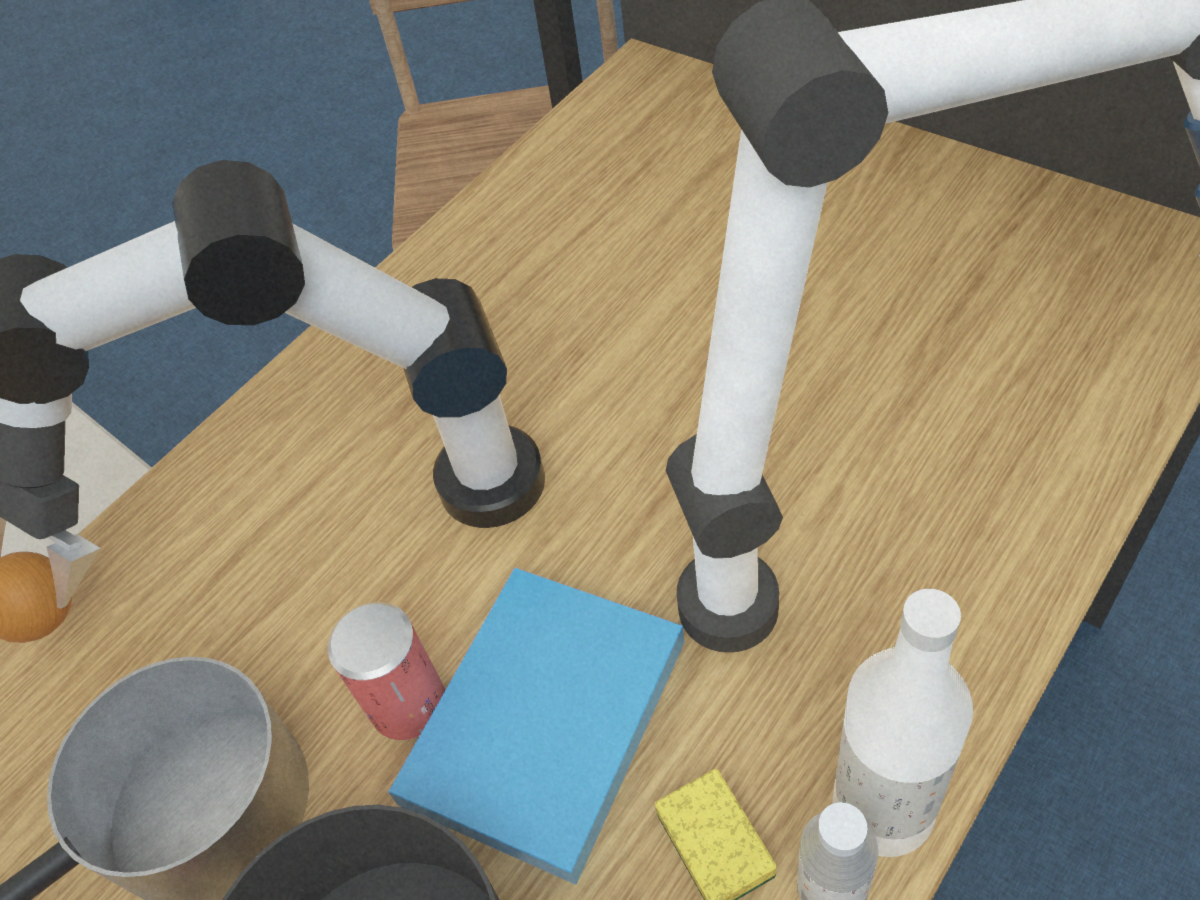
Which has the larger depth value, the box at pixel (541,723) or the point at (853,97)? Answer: The box at pixel (541,723)
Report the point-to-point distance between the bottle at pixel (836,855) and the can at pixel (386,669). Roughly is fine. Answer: About 35 centimeters
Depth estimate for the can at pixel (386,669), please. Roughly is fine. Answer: About 82 centimeters
